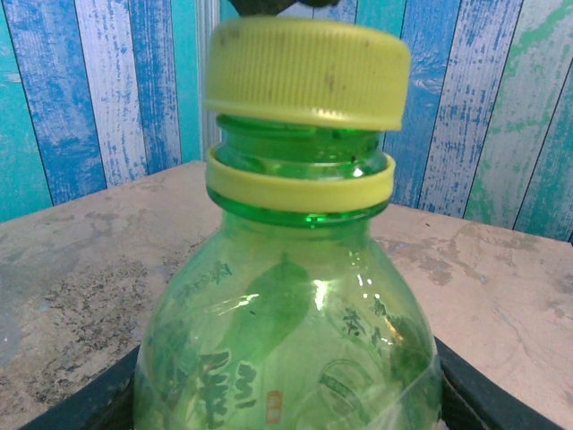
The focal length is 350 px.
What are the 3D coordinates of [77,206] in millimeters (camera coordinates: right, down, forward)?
(-318, -14, 523)

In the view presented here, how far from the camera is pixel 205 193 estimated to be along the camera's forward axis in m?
0.61

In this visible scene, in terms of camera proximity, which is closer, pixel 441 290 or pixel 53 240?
pixel 441 290

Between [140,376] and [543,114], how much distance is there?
2.121 feet

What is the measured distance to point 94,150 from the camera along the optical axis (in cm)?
58.0

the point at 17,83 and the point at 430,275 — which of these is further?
the point at 17,83

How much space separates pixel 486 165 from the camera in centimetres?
58.4

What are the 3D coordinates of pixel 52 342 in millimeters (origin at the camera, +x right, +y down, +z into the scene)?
(-192, 104, 282)

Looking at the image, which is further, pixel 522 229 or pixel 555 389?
pixel 522 229

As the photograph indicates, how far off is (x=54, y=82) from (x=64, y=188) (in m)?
0.16

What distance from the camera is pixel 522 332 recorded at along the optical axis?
1.074 ft

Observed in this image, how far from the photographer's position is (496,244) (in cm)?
49.7

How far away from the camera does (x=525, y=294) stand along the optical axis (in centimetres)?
38.6

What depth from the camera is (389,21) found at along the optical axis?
0.58 m

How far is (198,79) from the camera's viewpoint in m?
0.76

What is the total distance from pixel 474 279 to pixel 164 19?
2.211 ft

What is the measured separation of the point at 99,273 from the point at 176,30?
0.53 m
